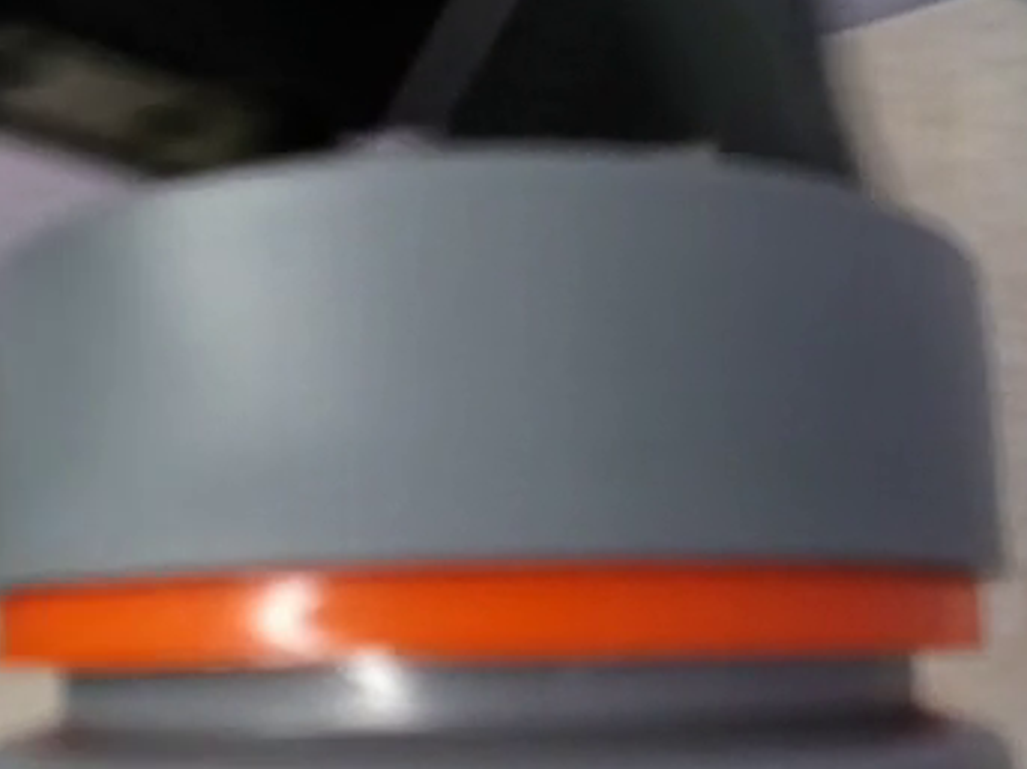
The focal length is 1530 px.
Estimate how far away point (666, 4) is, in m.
0.124
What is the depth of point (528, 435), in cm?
5.1
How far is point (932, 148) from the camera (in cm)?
69.8
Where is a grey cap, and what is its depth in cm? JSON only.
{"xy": [474, 357], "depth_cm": 5.2}
